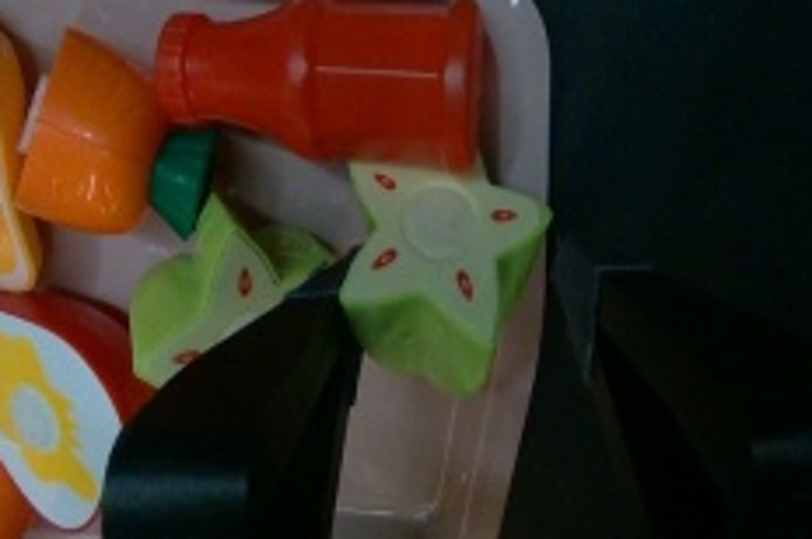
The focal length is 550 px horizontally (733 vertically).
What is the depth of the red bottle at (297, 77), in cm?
13.0
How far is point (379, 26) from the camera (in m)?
0.12
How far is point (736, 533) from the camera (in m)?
0.07
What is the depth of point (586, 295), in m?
0.12
